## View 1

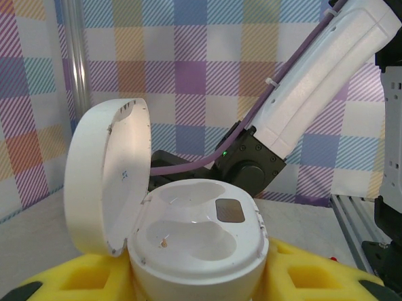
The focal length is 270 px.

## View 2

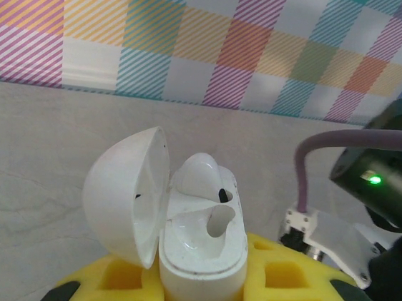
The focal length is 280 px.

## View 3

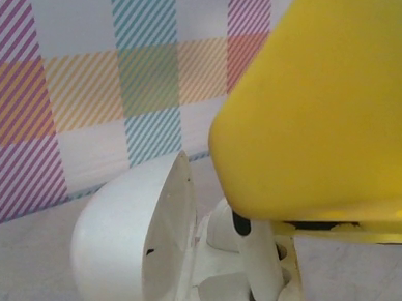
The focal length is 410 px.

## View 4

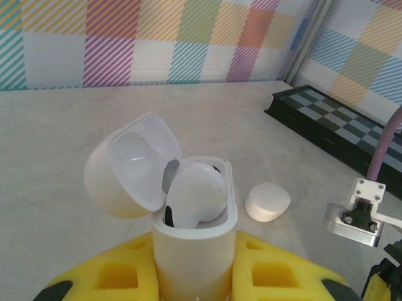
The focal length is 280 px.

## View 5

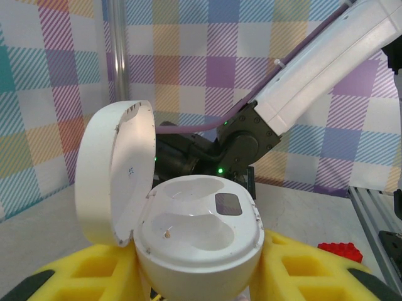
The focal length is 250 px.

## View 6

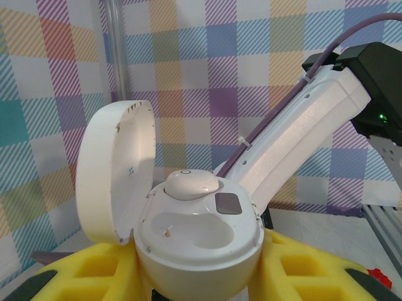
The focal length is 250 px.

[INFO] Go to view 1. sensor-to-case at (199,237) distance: 7.1 cm
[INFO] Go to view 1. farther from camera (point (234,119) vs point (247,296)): point (234,119)
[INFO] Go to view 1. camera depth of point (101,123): 6.4 cm
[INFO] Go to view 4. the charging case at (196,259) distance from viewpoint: 6.2 cm
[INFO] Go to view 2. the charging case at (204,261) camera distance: 5.7 cm
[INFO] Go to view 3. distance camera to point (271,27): 65.6 cm
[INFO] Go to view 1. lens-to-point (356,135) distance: 66.6 cm
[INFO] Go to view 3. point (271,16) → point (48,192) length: 42.1 cm
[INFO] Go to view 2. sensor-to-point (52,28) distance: 41.0 cm
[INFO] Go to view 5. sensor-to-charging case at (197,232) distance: 7.1 cm
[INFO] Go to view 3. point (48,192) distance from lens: 51.7 cm
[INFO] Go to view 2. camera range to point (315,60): 59.6 cm
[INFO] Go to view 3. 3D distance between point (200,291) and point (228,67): 58.6 cm
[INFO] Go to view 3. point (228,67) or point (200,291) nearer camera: point (200,291)
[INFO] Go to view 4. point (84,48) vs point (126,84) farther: point (126,84)
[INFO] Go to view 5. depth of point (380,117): 62.3 cm
